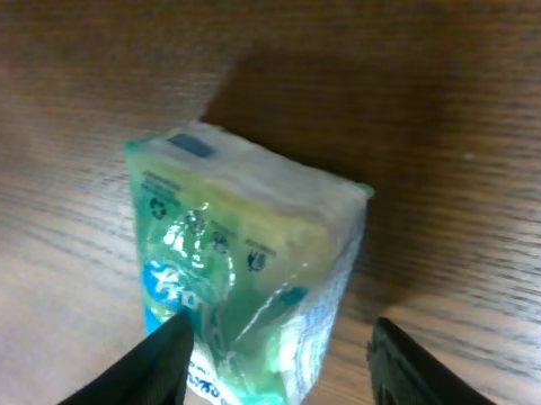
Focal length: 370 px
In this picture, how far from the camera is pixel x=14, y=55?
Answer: 12.2cm
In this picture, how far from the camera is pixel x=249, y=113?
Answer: 9.0cm
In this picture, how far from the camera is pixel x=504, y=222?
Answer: 7.3cm
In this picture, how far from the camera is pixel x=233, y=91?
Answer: 8.9cm
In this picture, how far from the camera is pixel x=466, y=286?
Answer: 8.3cm
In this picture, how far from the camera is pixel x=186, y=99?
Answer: 9.7cm
